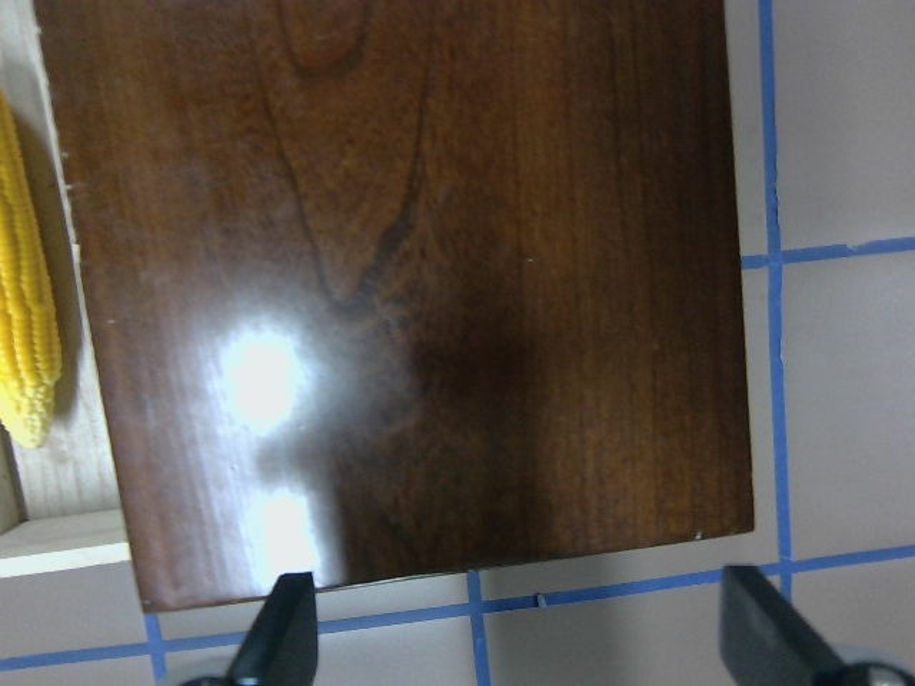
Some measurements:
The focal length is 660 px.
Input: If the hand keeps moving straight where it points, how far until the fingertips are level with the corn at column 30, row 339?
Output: Counting only the direction the gripper points, the corn at column 30, row 339 is ahead of the jaw tips by 16.2 centimetres.
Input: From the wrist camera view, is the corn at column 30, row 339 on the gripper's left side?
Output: Yes.
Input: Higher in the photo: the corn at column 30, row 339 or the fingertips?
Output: In the photo, the corn at column 30, row 339 appears higher than the fingertips.
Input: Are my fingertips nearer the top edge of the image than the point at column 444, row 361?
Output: No.
